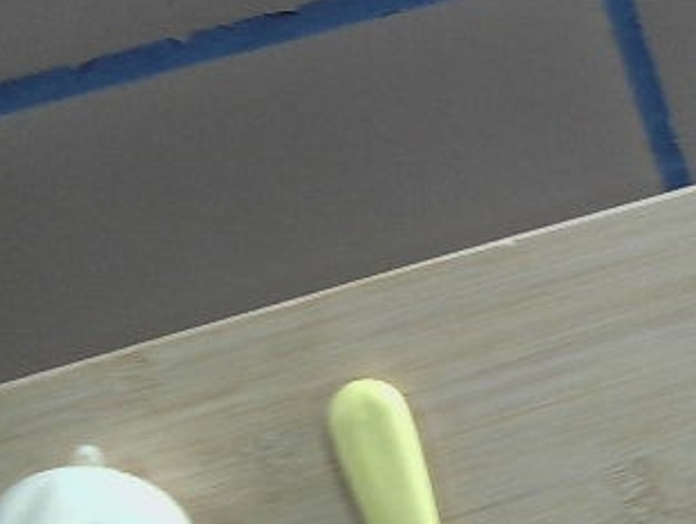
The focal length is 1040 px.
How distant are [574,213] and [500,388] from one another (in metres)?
0.062

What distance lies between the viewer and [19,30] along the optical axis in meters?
0.334

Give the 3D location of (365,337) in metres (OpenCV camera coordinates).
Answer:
(0.005, 0.022, 0.301)

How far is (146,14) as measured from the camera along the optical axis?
0.333 meters

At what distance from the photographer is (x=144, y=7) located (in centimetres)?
33.3

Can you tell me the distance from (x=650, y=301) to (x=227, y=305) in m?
0.127

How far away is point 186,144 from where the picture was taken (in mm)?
328

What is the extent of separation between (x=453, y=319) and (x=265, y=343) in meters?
0.054

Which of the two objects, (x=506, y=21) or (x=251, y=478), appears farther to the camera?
(x=506, y=21)

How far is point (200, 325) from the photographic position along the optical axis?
0.321 metres

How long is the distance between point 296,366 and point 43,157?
10.1 cm

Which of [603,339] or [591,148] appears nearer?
[603,339]

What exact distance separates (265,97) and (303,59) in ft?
0.054

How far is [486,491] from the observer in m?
0.292

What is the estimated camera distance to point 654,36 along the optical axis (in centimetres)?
32.5

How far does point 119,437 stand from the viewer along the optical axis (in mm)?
301

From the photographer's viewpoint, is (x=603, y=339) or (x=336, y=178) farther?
(x=336, y=178)

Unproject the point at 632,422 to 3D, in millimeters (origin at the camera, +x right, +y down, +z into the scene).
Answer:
(82, 46, 293)

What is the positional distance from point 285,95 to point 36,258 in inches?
3.50

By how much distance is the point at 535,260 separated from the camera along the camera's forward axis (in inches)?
11.89

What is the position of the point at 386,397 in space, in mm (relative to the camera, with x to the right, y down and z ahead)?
(11, 38, 294)
